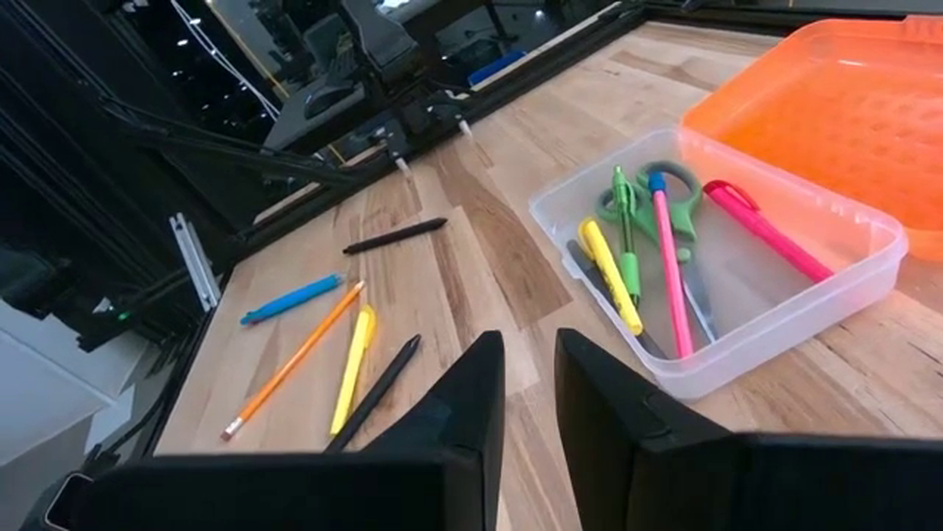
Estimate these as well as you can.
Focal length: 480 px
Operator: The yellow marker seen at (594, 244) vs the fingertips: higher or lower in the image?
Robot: higher
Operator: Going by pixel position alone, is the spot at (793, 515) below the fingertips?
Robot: yes
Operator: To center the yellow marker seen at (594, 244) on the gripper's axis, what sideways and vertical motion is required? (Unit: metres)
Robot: right: 0.071, down: 0.049
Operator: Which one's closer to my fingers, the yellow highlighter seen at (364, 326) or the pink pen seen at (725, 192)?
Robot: pink pen
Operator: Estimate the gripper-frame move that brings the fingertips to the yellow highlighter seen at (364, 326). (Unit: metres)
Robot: left: 0.112, down: 0.140, forward: 0.276
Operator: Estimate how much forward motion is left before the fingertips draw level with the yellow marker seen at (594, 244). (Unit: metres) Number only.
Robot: 0.229
